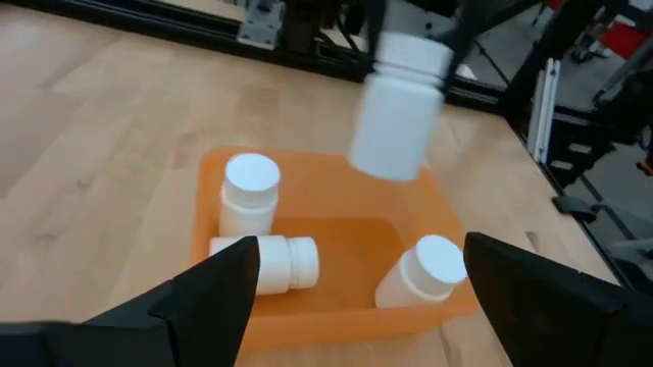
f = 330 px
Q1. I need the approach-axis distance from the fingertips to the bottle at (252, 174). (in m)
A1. approximately 0.107 metres

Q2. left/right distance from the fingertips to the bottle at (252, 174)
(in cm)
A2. 6.0 centimetres left

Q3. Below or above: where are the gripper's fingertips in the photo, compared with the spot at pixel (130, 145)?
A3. below

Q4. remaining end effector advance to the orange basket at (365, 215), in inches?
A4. approximately 7.5 inches

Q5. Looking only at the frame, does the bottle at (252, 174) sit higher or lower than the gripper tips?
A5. higher

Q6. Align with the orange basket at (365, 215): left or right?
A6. right

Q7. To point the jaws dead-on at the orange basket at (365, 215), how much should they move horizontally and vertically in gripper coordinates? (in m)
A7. 0.024 metres right and 0.077 metres down

